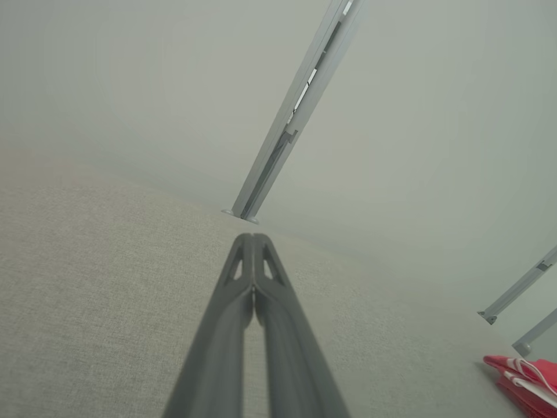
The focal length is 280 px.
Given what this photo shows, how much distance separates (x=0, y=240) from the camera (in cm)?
21.5

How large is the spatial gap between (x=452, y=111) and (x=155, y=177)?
758mm

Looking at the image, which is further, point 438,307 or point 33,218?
point 438,307

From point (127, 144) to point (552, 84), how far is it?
1056 millimetres

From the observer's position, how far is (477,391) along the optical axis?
1.200ft

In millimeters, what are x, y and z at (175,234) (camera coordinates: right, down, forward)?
(-125, 31, 338)

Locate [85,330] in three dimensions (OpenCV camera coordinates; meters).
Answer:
(-0.139, 0.088, 0.189)

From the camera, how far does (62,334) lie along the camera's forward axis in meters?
0.179

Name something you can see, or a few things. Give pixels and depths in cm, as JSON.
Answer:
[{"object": "small red garment", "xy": [554, 386], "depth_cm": 36.8}]

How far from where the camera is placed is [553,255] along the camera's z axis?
3.178 ft

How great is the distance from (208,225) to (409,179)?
621mm

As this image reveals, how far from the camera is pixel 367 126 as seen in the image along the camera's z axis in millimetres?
723

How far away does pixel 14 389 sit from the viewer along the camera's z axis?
14.2 cm

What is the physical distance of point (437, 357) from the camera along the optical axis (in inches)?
15.14

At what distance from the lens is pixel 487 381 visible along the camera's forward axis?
404mm

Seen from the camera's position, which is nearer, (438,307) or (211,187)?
(438,307)

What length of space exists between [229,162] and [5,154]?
0.445 m

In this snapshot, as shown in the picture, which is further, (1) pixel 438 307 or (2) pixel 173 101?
(2) pixel 173 101
